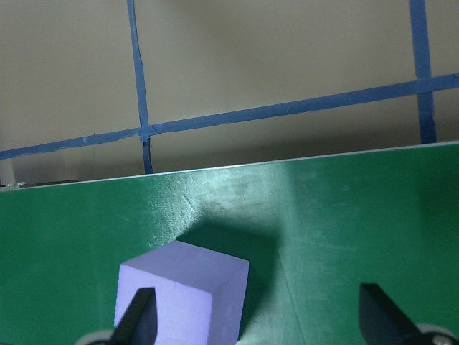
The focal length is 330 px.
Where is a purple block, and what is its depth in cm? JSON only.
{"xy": [183, 287], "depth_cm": 17.8}
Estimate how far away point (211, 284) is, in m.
0.182
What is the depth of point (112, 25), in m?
0.331
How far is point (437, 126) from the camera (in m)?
0.234
